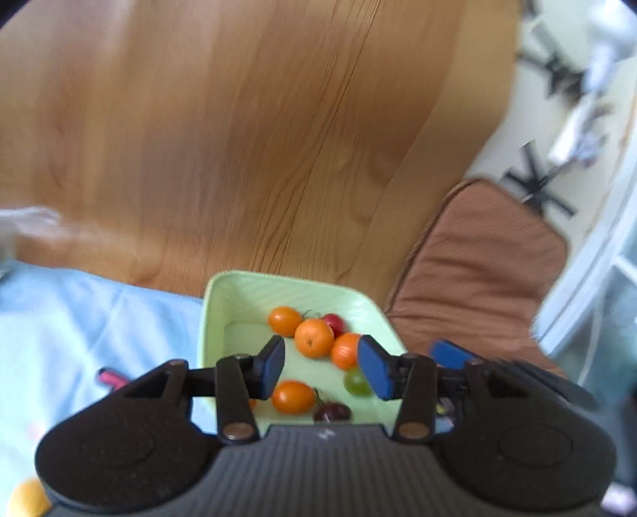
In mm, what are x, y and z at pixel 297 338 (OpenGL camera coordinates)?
(-28, -62, -278)

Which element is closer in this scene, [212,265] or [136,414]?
[136,414]

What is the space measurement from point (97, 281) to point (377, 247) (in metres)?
0.34

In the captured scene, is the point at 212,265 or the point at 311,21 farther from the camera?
the point at 212,265

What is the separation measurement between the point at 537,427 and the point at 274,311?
0.26m

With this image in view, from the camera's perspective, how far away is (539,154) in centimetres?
32.5

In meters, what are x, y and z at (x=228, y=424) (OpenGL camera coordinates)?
(-0.023, -0.036, -0.061)

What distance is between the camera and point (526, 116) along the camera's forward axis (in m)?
0.29

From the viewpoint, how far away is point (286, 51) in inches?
8.19

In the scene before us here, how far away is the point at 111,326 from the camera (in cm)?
22.1

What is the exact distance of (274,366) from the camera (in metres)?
0.12

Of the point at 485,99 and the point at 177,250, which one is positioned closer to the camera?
the point at 485,99

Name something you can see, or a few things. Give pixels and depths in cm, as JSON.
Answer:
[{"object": "wooden tabletop", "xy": [239, 139], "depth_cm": 25.7}, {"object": "pale green tray", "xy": [223, 302], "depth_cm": 27.1}, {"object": "green grape", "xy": [356, 383], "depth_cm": 24.9}, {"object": "light blue cloth", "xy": [80, 310], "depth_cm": 21.4}, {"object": "brown cushion", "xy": [478, 271], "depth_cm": 39.8}]

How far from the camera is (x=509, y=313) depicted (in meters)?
0.47

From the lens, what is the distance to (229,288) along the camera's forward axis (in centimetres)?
27.9

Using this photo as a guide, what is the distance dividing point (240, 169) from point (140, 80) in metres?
0.15

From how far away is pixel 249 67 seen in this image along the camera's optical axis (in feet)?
0.70

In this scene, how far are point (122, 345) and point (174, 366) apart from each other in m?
0.18
